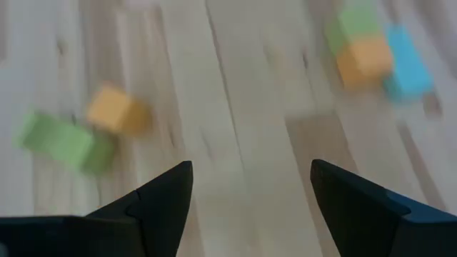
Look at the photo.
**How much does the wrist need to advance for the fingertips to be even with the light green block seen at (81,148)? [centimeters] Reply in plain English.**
In the pointing direction, the distance still to close between the jaws and the light green block seen at (81,148) is 6 cm.

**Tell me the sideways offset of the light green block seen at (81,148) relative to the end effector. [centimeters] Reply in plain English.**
The left-right offset of the light green block seen at (81,148) with respect to the end effector is 12 cm to the left.

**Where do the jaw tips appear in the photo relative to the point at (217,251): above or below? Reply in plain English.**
In the photo, the jaw tips are above the point at (217,251).

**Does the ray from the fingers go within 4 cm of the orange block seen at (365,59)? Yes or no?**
No.

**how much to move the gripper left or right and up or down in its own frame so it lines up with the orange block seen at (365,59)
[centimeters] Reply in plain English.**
The in-plane displacement from the gripper axis to the orange block seen at (365,59) amounts to 9 cm to the right and 5 cm up.

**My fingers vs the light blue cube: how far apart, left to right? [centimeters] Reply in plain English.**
The TCP must translate sideways to align with the light blue cube, by 13 cm to the right.

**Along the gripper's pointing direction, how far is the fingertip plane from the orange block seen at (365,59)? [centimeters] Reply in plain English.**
The approach depth from the fingertips to the orange block seen at (365,59) is about 9 cm.

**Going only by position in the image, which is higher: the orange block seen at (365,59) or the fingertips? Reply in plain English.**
The orange block seen at (365,59) is higher in the image.

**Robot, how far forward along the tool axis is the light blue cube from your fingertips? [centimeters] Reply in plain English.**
The forward offset of the light blue cube from the gripper's fingertips along the gripper's pointing direction is 9 cm.

